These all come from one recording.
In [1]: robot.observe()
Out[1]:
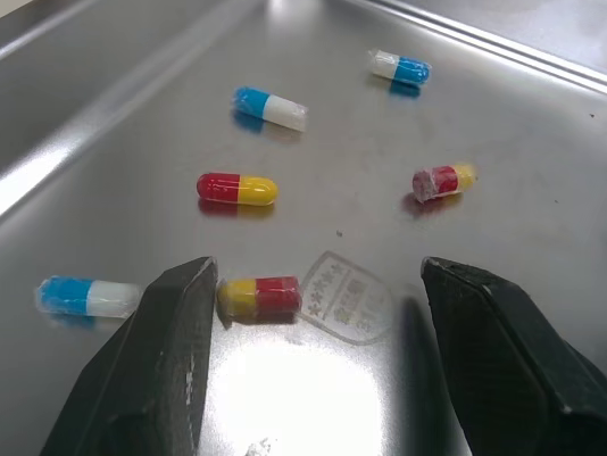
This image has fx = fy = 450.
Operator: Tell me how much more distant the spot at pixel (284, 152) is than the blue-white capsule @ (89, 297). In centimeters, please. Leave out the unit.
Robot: 4.0
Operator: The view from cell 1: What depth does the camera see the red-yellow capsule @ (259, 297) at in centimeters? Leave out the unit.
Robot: 9.6
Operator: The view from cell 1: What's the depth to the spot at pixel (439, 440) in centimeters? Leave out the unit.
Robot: 8.8
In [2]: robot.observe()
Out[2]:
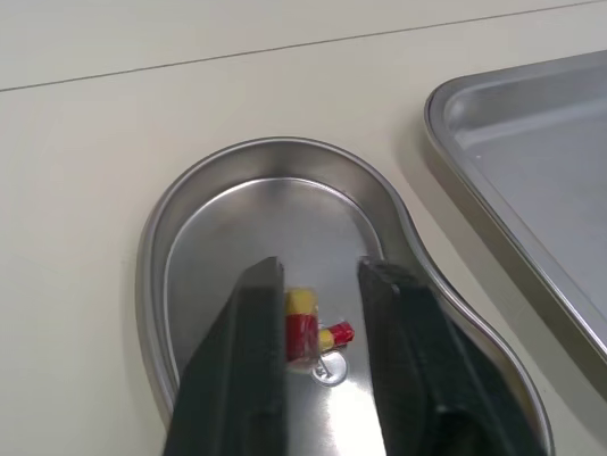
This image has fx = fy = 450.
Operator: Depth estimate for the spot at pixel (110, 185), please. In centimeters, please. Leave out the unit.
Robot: 20.3
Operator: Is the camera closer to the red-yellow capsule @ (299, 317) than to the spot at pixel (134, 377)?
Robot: yes
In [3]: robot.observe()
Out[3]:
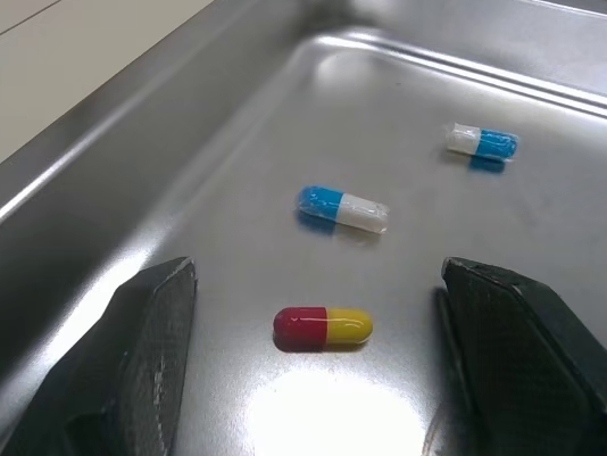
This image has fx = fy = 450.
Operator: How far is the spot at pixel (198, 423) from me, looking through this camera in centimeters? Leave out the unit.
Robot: 8.2
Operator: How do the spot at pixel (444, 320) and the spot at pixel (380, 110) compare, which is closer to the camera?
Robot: spot at pixel (444, 320)
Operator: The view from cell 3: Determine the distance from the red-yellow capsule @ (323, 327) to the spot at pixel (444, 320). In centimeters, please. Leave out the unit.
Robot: 2.9
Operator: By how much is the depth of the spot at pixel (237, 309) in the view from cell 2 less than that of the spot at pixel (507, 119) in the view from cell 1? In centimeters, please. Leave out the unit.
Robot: 7.5
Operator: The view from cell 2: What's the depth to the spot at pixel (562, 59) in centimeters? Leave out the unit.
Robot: 27.5
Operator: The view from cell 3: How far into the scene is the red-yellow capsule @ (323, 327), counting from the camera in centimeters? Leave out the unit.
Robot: 9.0
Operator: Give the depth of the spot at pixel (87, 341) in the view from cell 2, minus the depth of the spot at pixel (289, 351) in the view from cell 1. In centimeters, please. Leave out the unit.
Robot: 6.6
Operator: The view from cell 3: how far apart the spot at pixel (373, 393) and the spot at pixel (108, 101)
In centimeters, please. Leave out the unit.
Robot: 8.7
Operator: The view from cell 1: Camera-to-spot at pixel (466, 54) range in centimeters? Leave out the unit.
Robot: 16.9
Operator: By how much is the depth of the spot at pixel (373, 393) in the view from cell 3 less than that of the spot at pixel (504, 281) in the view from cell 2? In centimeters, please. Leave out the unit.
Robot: 11.4
